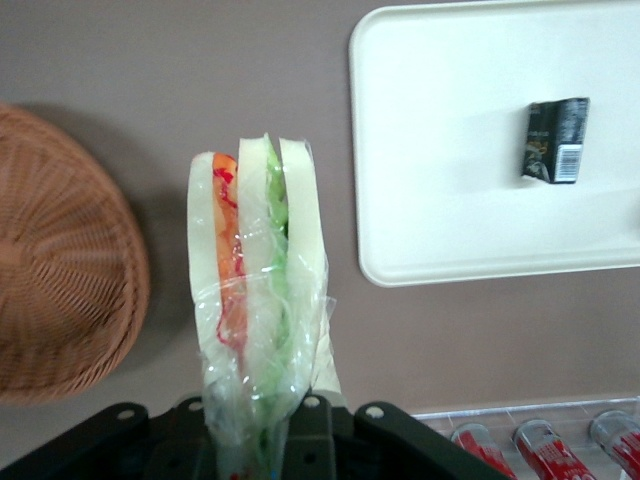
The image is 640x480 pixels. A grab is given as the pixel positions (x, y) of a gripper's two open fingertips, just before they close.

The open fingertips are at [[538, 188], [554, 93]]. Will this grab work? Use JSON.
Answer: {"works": true}

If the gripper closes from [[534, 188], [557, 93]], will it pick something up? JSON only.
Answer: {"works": true}

